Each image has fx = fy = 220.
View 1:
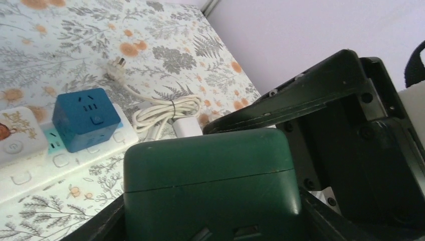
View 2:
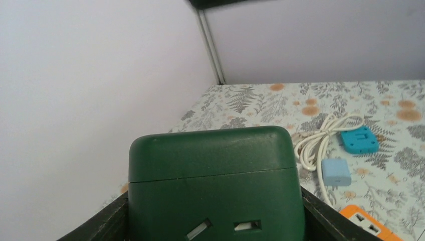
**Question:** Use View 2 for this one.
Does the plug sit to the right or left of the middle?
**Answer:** Right

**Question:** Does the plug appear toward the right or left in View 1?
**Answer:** Left

